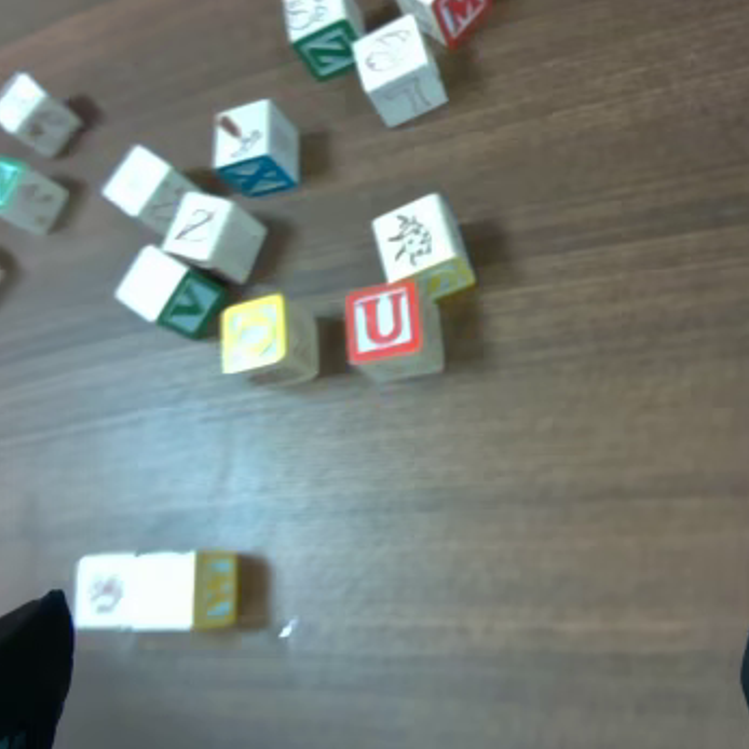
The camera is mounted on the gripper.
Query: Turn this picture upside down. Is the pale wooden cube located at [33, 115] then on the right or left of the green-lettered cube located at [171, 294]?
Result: right
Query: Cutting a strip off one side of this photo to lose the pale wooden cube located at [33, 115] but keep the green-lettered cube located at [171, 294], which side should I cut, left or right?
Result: left
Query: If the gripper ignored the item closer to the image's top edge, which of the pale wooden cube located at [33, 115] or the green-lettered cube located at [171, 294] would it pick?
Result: the green-lettered cube
